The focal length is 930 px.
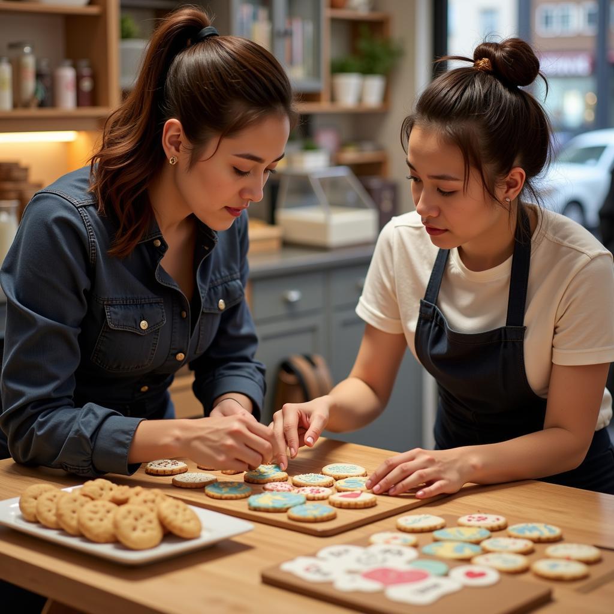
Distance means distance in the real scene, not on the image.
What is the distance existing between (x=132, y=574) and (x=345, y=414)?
0.74 metres

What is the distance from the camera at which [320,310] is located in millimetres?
3725

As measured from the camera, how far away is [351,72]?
4402 millimetres

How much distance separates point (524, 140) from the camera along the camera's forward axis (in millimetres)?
1683

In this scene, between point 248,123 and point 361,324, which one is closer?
point 248,123

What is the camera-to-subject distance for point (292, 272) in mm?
3547

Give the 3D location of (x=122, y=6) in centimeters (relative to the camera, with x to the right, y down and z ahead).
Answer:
(-75, -122, 380)

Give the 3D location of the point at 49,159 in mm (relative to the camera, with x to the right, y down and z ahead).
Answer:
(-1003, -573, 3629)

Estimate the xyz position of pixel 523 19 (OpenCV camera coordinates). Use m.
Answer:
(1.03, -1.37, 4.43)

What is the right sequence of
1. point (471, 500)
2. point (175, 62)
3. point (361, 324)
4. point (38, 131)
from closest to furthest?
point (471, 500), point (175, 62), point (38, 131), point (361, 324)

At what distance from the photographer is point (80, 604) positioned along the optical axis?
1.12 meters

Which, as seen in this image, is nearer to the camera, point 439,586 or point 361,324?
point 439,586

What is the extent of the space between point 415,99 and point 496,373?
0.53m

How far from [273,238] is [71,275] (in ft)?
7.72

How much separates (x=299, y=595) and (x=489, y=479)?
1.71 ft

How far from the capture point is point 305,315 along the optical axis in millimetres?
3666

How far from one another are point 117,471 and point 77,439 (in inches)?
3.2

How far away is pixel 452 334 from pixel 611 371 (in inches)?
69.5

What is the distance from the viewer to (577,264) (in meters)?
1.64

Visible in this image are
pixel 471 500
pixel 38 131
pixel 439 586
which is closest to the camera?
pixel 439 586

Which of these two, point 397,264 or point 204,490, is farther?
point 397,264

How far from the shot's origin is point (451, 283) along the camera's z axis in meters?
1.81

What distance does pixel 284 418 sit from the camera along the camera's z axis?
5.37 ft
